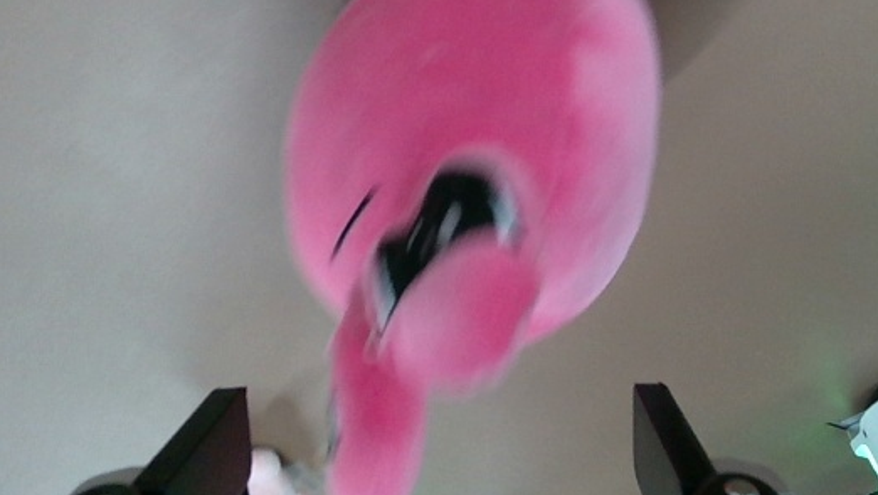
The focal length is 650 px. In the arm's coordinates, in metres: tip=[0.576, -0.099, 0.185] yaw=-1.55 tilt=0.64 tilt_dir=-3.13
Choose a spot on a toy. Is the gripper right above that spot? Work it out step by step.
Toy: pixel (481, 155)
Spot straight below the gripper: (442, 387)
Gap right in the image ≈ 0.011 m
Gap up in the image ≈ 0.030 m
Image right, in the arm's axes = (cos(yaw), sin(yaw)) = (cos(-1.55), sin(-1.55)) = (0.021, -1.000)
Image up, in the arm's axes = (-sin(yaw), cos(yaw)) = (1.000, 0.021)
Move = gap right * image right + gap up * image up = 0.011 * (0.021, -1.000) + 0.030 * (1.000, 0.021) = (0.030, -0.010) m
Goal = tip + move = (0.576, -0.099) + (0.030, -0.010) = (0.606, -0.109) m
Distance to move = sqrt(0.030^2 + (-0.010)^2) = 0.032 m
Lined up (within 0.02 m)? 0.032 >= 0.02, so no
